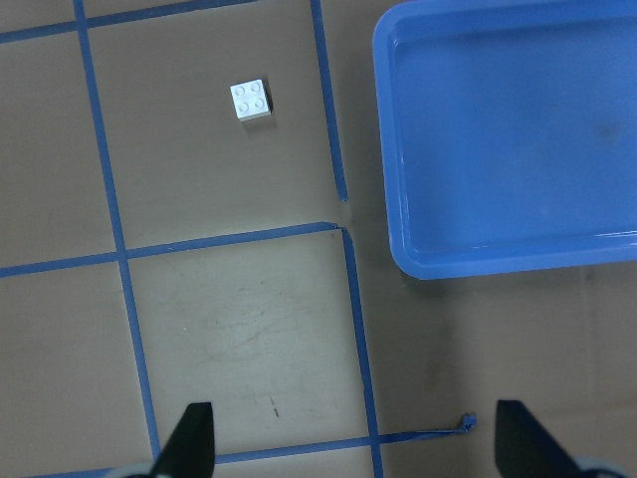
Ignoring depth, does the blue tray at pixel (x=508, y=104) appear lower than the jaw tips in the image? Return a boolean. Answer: False.
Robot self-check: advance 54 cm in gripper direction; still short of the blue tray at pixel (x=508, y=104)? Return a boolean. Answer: false
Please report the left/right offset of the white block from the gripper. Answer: Should be 8.4 cm to the left.
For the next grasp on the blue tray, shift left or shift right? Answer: I'm going with right.
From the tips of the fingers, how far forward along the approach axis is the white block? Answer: It's 32.7 cm.
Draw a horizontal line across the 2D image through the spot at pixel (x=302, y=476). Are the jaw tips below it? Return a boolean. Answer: False.
